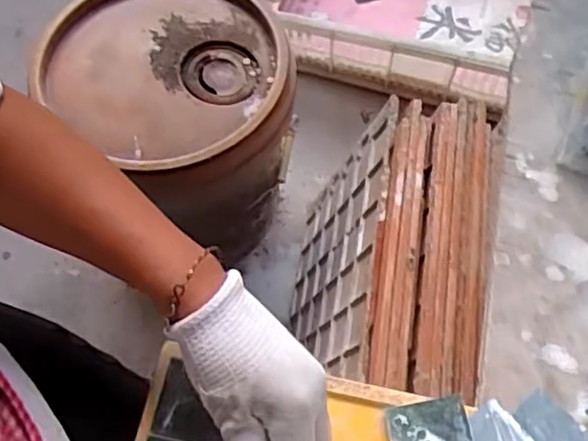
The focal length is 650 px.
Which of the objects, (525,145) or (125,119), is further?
(125,119)

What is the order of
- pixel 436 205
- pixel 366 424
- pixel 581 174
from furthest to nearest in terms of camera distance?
pixel 436 205, pixel 581 174, pixel 366 424

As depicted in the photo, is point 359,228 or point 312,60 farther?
point 312,60

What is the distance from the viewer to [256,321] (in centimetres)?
37.7

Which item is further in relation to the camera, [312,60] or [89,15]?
[312,60]

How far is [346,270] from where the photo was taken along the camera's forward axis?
74.2 centimetres

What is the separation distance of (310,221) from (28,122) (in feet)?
2.049

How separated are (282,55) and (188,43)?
0.352 feet

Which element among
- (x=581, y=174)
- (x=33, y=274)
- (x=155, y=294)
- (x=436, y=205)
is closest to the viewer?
(x=155, y=294)

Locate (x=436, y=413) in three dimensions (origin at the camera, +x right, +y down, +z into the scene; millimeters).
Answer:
(89, 121, 418)

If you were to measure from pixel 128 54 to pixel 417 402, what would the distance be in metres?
0.483

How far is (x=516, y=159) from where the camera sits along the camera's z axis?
51.0cm

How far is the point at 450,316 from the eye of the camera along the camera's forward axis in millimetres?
607

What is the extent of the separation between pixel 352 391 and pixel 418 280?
9.11 inches

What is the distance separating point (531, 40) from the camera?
0.545 meters

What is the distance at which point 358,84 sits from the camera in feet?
3.582

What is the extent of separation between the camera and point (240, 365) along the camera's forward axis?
0.353 metres

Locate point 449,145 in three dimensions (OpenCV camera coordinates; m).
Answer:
(0.160, -0.077, 0.679)

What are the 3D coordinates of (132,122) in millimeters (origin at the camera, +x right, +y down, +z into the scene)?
(-171, -104, 681)

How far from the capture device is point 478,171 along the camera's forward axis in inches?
26.65

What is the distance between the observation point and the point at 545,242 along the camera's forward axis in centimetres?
48.6

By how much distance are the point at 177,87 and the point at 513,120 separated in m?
0.352

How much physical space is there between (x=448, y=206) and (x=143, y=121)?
0.324 m
